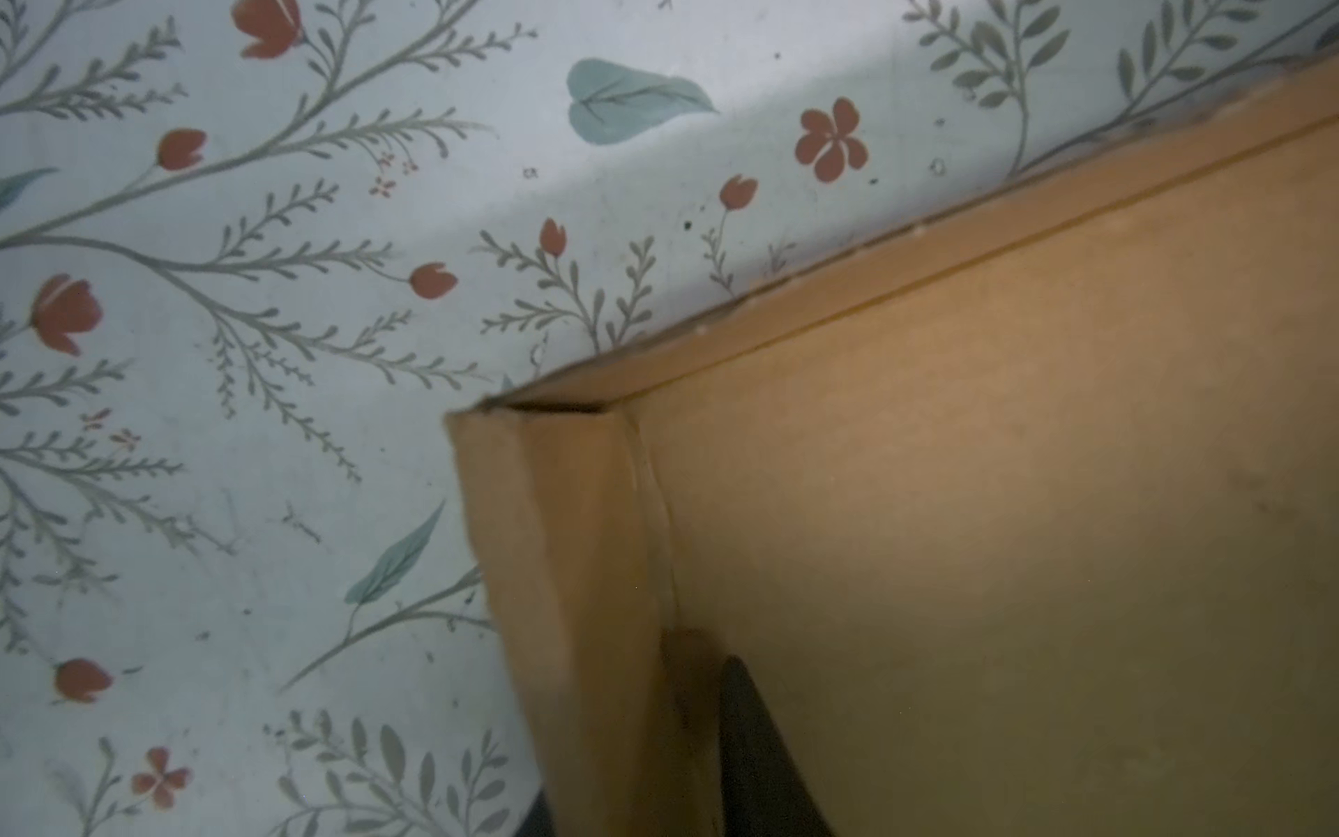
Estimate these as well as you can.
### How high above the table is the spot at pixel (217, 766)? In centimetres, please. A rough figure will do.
0 cm

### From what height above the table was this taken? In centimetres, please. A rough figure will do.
10 cm

